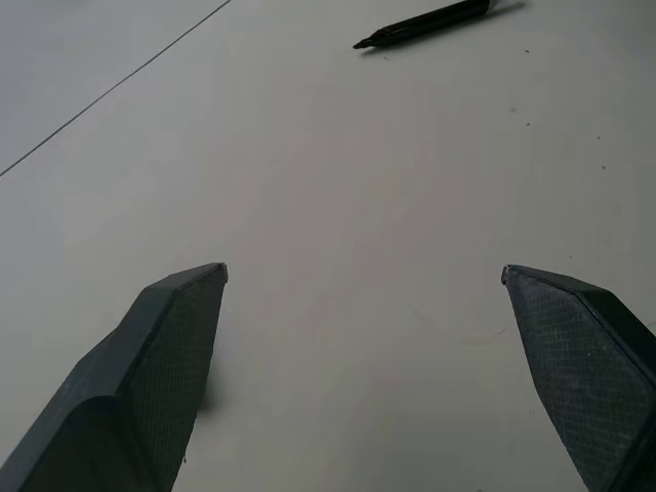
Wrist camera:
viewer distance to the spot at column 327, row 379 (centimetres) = 12.3
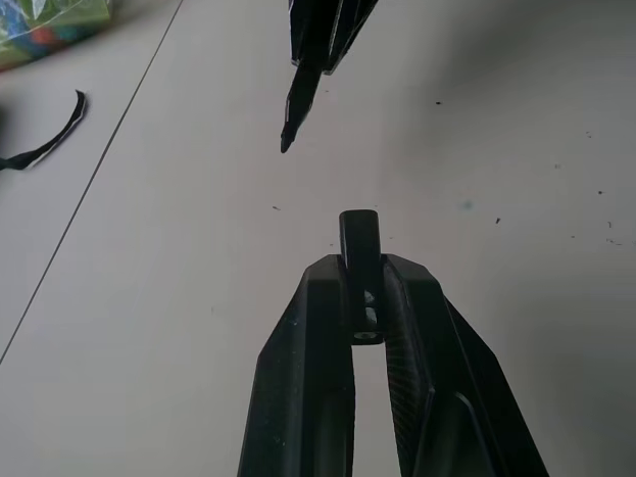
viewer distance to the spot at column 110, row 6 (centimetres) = 31.8
